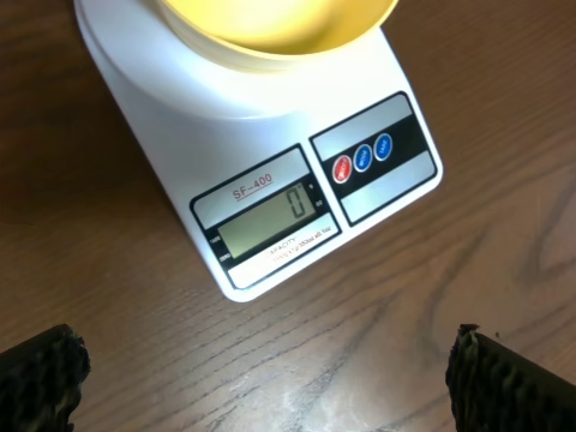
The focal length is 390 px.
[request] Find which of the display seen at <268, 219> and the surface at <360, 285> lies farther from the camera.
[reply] The surface at <360, 285>
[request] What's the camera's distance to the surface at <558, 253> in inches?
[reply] 11.1 in
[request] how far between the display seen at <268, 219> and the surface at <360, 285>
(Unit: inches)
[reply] 3.0 in
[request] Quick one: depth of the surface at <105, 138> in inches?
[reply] 8.1 in
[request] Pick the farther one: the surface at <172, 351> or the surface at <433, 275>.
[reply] The surface at <433, 275>
